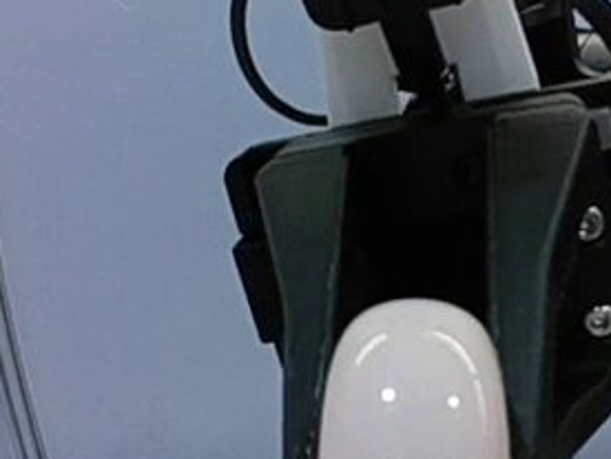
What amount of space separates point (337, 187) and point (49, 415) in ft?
2.807

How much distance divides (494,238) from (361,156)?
0.144ft

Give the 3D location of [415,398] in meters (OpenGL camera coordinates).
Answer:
(0.011, -0.017, -0.073)

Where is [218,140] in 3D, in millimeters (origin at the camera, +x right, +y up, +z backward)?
(-94, 93, -797)

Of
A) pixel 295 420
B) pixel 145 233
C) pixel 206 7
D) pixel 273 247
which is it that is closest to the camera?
pixel 295 420

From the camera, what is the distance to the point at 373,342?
7.9 centimetres

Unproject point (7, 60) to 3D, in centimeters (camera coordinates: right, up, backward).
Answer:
(-34.7, 18.8, -81.4)

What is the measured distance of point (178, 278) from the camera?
835 mm

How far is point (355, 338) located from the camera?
0.269 ft

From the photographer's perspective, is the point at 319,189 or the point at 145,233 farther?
the point at 145,233

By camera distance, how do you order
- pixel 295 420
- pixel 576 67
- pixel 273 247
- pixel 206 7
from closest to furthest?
1. pixel 295 420
2. pixel 273 247
3. pixel 576 67
4. pixel 206 7

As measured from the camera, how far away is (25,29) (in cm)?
80.4

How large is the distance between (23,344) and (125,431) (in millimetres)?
163

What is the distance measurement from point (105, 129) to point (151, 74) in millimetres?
82

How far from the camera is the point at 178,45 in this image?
78.3cm

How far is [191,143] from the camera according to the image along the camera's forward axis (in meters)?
0.801

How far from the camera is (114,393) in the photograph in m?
0.877

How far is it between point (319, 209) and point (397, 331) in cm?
6.6

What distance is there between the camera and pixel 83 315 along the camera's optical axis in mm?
861

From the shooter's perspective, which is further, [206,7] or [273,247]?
[206,7]

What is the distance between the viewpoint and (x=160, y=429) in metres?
0.877

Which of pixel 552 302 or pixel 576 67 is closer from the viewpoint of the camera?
pixel 552 302
